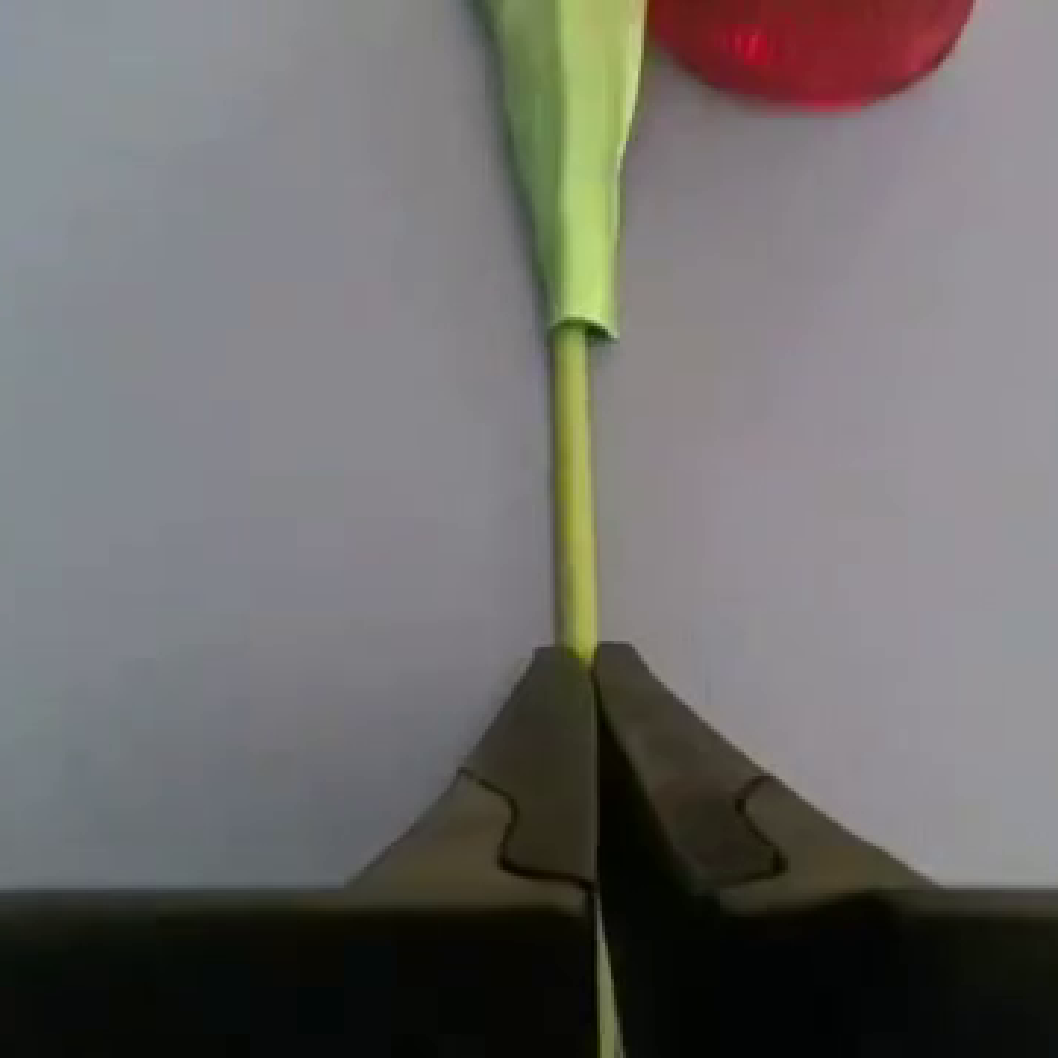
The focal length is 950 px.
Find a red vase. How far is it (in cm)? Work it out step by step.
Position in the image: (815, 54)
Edge pixels: (674, 54), (947, 54)
Size in pixels = 947 - 674 = 273 px
Actual size ≈ 4.0 cm
Depth = focal length * actual size / size in pixels = 950 * 4.0 / 273 = 13.9 cm
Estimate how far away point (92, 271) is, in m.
0.137
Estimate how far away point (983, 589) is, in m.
0.110
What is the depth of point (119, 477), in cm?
12.4
